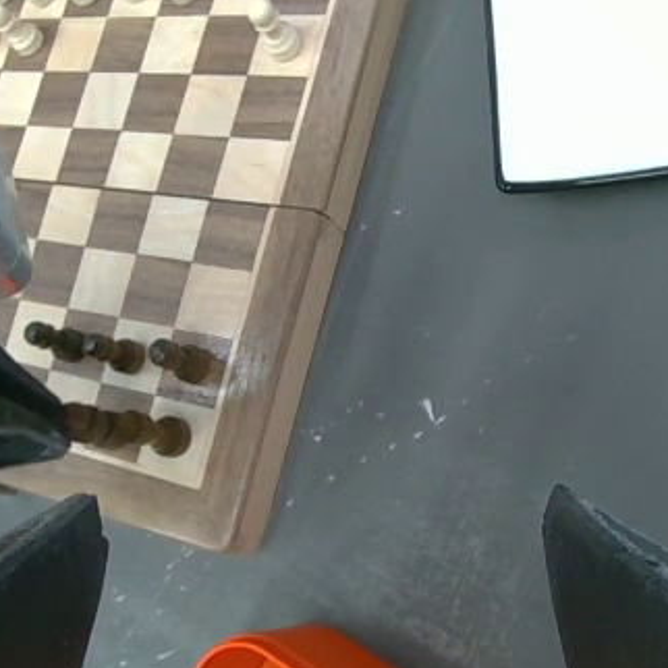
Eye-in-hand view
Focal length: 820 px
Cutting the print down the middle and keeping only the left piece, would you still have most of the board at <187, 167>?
yes
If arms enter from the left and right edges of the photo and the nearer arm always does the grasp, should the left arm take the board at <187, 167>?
yes
